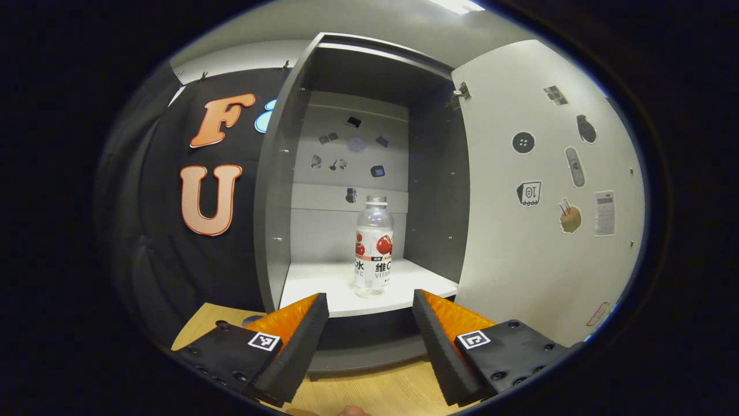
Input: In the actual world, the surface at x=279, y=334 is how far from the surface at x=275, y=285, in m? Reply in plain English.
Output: Measured in 3D, the distance from the surface at x=279, y=334 to the surface at x=275, y=285 is 0.177 m.
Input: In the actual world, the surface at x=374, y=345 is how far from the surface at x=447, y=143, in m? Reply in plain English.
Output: Measured in 3D, the distance from the surface at x=374, y=345 to the surface at x=447, y=143 is 0.595 m.
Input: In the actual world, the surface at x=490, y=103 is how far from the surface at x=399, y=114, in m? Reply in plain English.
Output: Measured in 3D, the distance from the surface at x=490, y=103 to the surface at x=399, y=114 is 0.404 m.
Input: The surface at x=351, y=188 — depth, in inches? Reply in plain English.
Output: Relative to the camera, the surface at x=351, y=188 sits at a depth of 20.9 in.
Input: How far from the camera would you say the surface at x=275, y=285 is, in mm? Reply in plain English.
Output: The distance between the lens and the surface at x=275, y=285 is 223 mm.
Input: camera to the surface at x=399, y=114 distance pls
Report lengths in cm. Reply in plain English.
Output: The surface at x=399, y=114 is at a depth of 59.0 cm.
